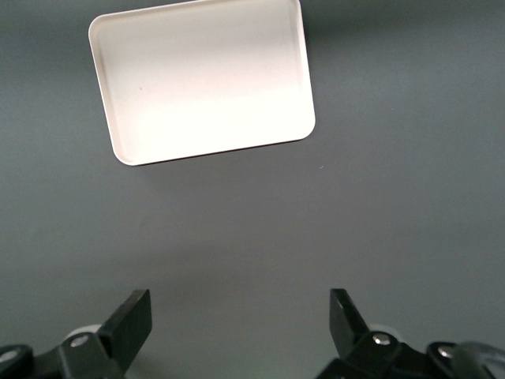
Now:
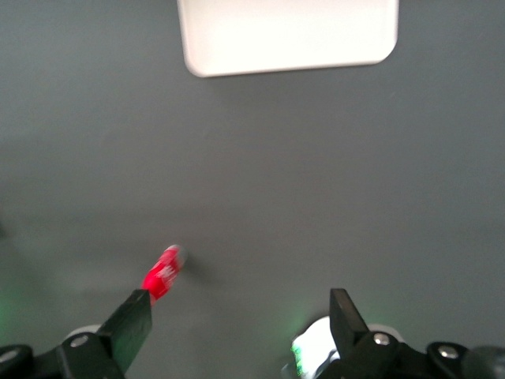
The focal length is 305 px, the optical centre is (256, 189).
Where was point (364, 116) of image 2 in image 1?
[297, 190]
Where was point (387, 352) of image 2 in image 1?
on the gripper
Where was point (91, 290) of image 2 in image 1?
out of view
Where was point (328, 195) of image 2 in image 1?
[272, 270]
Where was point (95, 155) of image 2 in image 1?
[22, 253]
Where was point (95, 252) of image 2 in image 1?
hidden
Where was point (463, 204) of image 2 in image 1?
[408, 266]
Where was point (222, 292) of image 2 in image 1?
out of view
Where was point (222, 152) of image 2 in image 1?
[158, 238]
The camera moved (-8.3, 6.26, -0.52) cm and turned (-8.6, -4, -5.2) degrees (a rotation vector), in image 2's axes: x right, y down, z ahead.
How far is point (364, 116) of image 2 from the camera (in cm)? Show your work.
Same point in image 1: (297, 190)
Lens distortion: small
Without the rotation = (297, 190) rotated by (8.6, 4, 5.2) degrees = (321, 148)
Shift in x = 321 − 364 = -43 px
Pixels from centre = 321 − 256 = 65 px
Depth = (focal length × move right − pixels from centre × move ahead) ÷ shift = (305 × (-8.3) − 65 × (-0.52)) ÷ (-43) = (-2531.5 − (-33.8)) ÷ (-43) = -2497.7 ÷ (-43) = 58.1 cm
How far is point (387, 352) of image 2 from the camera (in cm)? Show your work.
Same point in image 1: it moves with the camera, so can't triangulate
Depth ≈ 8.8 cm
